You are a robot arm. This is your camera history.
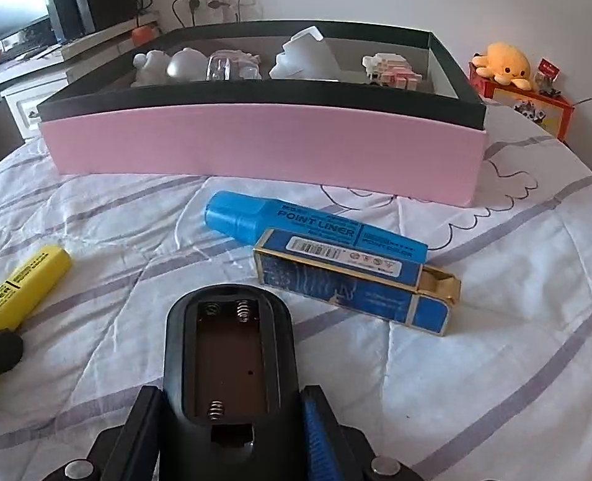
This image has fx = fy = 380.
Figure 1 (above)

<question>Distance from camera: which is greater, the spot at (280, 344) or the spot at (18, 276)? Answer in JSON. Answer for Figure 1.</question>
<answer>{"value": "spot at (18, 276)"}</answer>
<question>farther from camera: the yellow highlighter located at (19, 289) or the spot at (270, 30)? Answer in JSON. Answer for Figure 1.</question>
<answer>{"value": "spot at (270, 30)"}</answer>
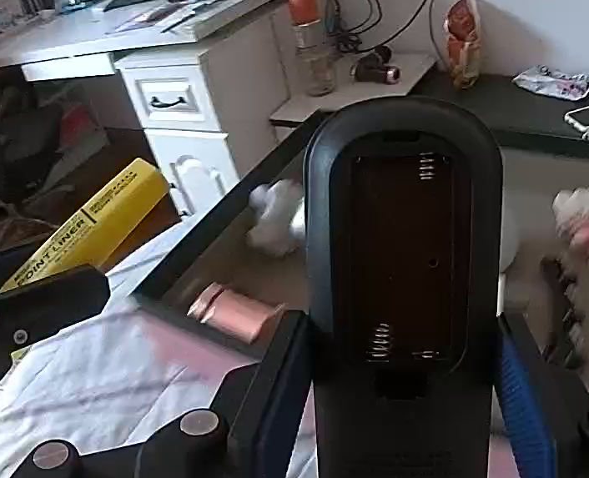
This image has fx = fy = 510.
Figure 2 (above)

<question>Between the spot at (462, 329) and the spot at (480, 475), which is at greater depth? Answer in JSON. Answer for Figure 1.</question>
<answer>{"value": "spot at (462, 329)"}</answer>
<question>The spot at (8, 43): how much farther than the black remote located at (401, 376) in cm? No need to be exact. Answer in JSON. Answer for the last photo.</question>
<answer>{"value_cm": 158}</answer>
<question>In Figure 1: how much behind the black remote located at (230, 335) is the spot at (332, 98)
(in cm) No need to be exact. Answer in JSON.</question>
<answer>{"value_cm": 6}</answer>
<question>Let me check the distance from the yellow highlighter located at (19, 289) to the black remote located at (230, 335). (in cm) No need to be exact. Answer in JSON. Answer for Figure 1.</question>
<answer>{"value_cm": 10}</answer>
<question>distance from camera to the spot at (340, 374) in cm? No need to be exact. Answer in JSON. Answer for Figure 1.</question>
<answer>{"value_cm": 12}</answer>
